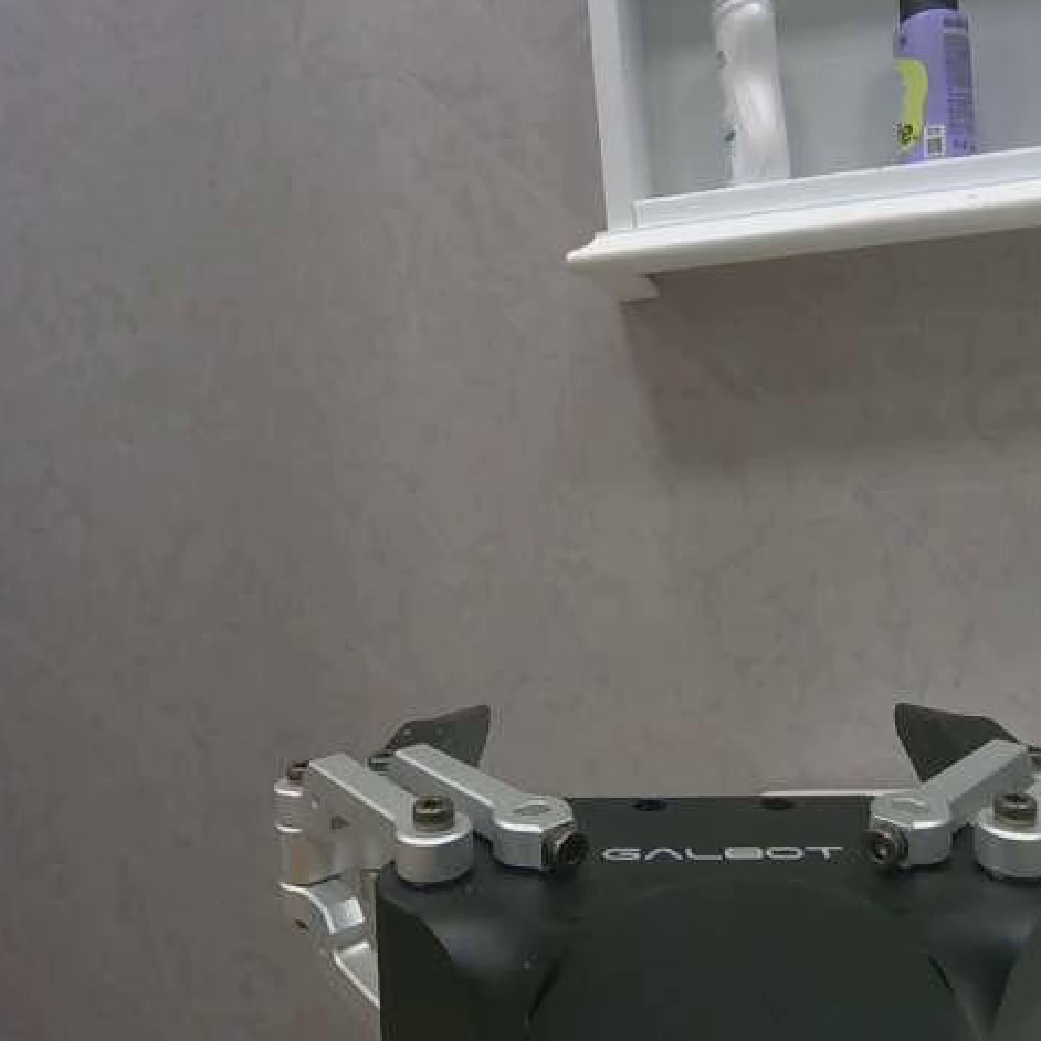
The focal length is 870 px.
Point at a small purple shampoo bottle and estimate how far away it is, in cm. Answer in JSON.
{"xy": [933, 36], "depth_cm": 50.3}
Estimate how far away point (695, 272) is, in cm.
61.3
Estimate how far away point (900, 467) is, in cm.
60.1
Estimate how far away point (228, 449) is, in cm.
69.9
